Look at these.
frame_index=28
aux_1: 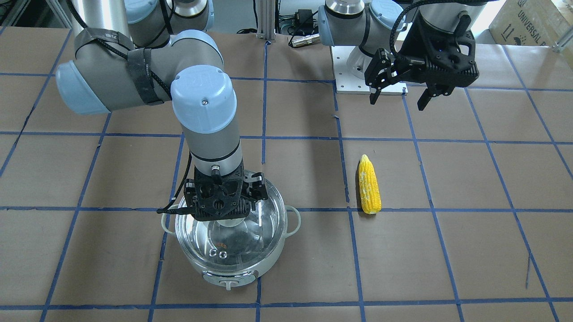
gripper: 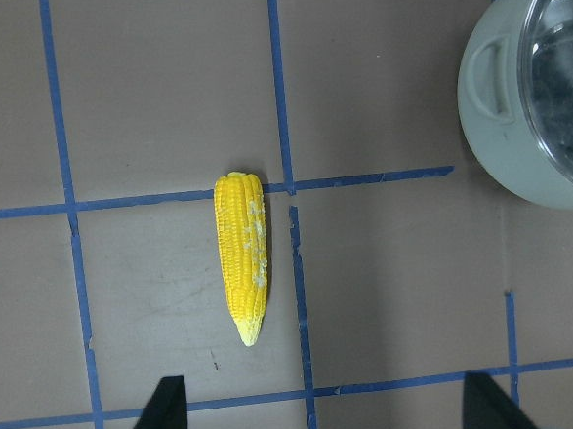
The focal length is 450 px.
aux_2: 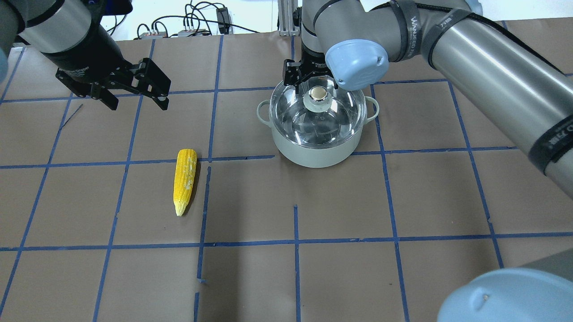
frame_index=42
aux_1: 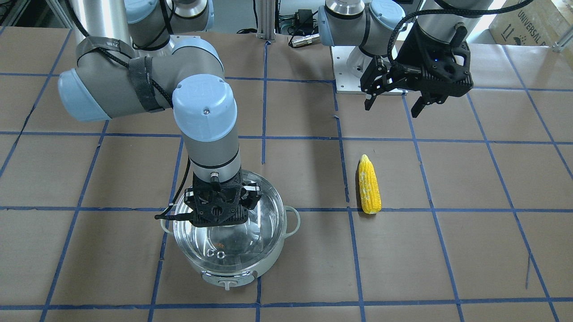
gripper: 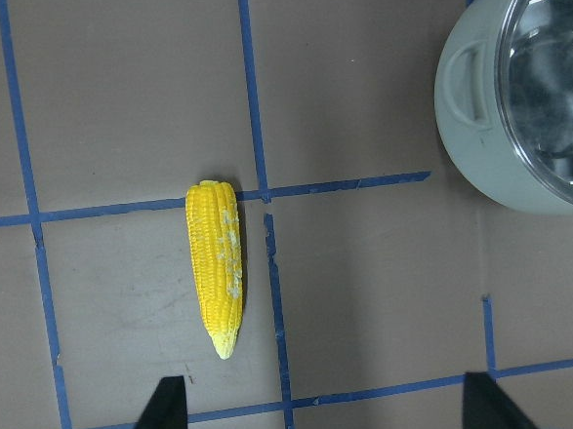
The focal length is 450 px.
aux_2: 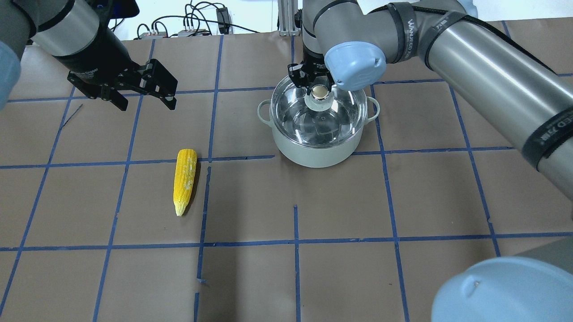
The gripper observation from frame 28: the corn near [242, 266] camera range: 46.8 centimetres
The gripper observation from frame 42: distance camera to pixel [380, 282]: 51.0 centimetres
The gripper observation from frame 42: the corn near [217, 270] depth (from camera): 45.2 centimetres
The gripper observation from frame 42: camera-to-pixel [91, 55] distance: 46.7 centimetres
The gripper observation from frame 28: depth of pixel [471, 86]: 38.9 centimetres
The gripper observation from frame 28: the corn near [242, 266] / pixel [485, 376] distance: 34.6 centimetres
